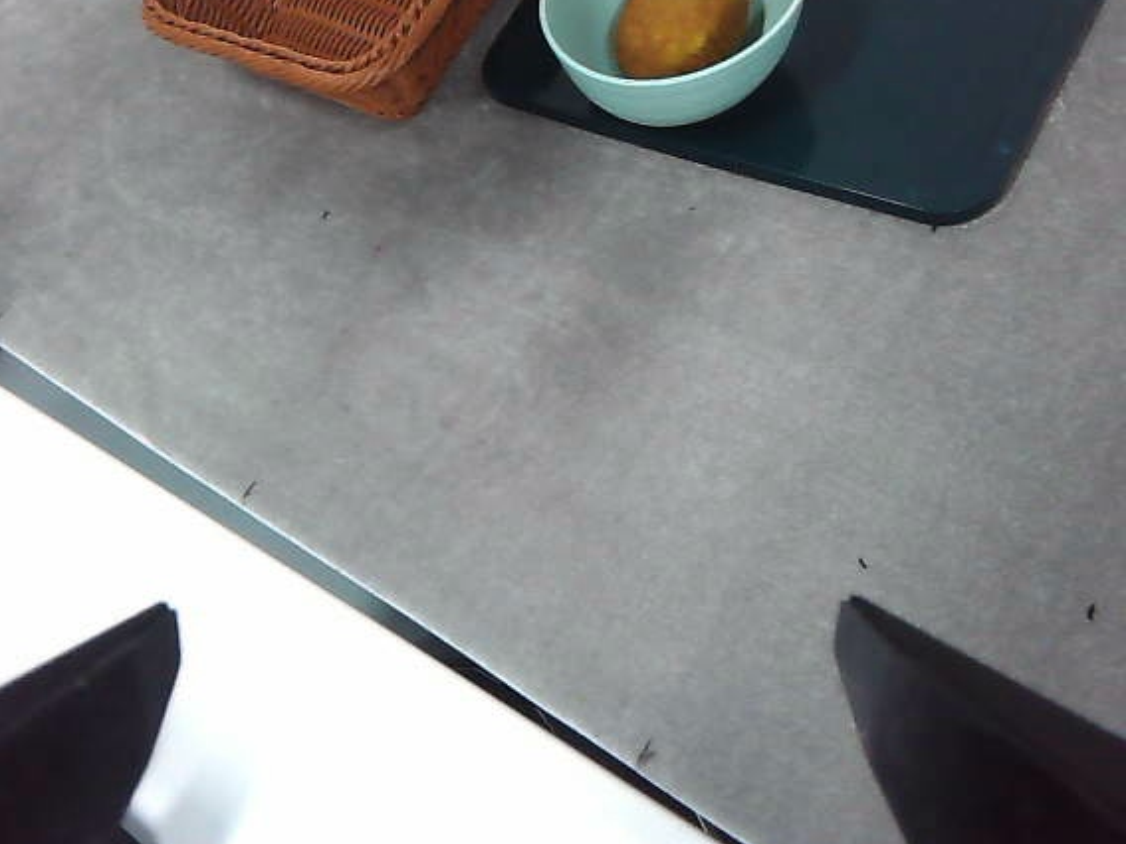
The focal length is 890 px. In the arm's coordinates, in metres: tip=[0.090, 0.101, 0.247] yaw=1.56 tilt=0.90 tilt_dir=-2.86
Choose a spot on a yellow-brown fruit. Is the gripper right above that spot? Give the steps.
Yellow-brown fruit: at (680, 14)
Where the gripper would land: (727, 781)
Offset right in the picture ≈ 0.020 m, after correcting for the viewing angle (in raw pixels, the point is left of the landing spot)
Offset up in the picture ≈ 0.316 m
Picture right, in the arm's axes = (cos(yaw), sin(yaw)) = (cos(1.56), sin(1.56)) = (0.011, 1.000)
Picture up, in the arm's axes = (-sin(yaw), cos(yaw)) = (-1.000, 0.011)
Move = offset right * picture right + offset up * picture up = 0.020 * (0.011, 1.000) + 0.316 * (-1.000, 0.011) = (-0.316, 0.023) m
New position = tip + move = (0.090, 0.101) + (-0.316, 0.023) = (-0.226, 0.124) m
Distance to move = sqrt((-0.316)^2 + 0.023^2) = 0.317 m
Lined up (within 0.02 m)? 0.317 >= 0.02, so no
